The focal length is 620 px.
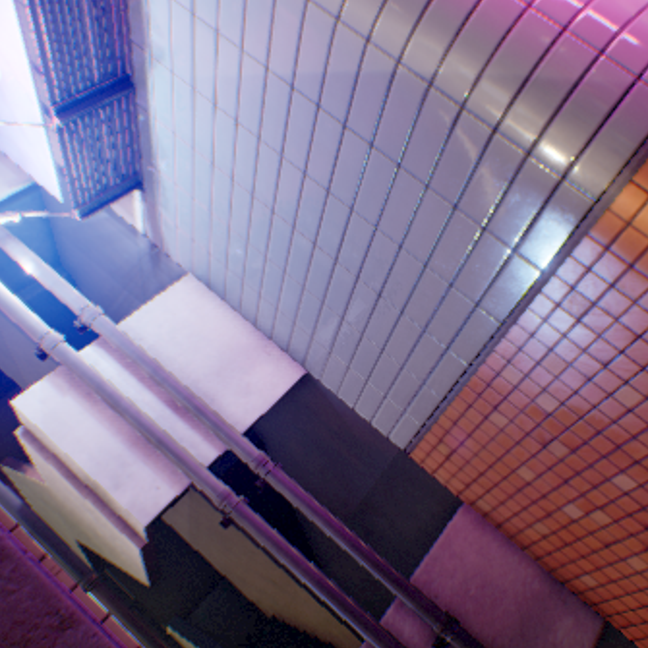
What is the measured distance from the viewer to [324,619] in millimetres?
9410

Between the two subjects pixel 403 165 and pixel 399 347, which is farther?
pixel 399 347

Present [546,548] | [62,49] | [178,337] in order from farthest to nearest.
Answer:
[178,337] → [546,548] → [62,49]

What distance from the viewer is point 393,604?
6509 mm

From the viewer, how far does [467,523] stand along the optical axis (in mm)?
7154

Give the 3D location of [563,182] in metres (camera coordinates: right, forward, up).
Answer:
(1.59, 4.05, 0.92)

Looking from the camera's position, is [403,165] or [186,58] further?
[186,58]

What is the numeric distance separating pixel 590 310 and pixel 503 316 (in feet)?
2.54

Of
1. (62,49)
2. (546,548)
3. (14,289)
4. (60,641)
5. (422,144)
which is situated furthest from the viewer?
(14,289)

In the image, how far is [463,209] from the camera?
4.72 meters

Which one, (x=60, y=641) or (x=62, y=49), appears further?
(x=62, y=49)

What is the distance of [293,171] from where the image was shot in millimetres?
5779

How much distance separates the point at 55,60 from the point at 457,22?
369 cm

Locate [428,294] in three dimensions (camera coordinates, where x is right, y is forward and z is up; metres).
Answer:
(0.96, 5.54, 0.25)

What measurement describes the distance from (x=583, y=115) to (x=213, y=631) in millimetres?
11862

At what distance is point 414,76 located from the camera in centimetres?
435

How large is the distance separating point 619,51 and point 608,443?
3.08 m

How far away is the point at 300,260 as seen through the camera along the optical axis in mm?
6544

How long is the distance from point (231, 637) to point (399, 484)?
255 inches

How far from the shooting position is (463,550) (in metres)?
6.96

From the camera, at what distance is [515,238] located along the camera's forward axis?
4.54 meters

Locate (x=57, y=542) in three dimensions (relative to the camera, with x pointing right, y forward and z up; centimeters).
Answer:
(-329, 778, -275)

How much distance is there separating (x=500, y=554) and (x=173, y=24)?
6.45 m
